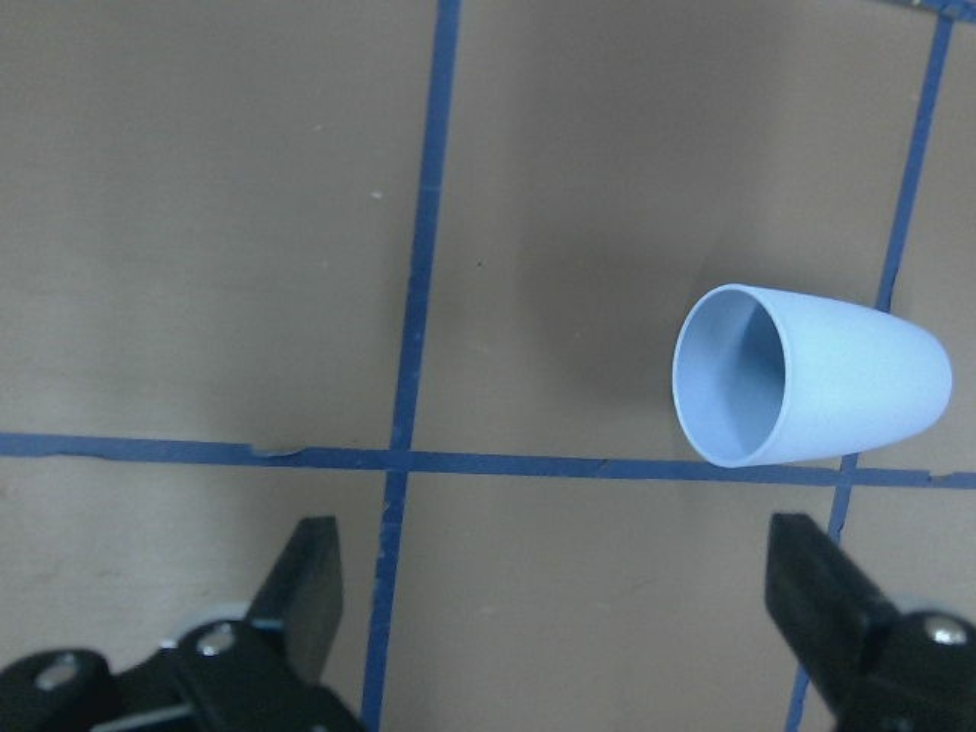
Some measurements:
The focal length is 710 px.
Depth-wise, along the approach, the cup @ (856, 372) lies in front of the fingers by 0.136 metres.
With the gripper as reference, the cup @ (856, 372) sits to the right.
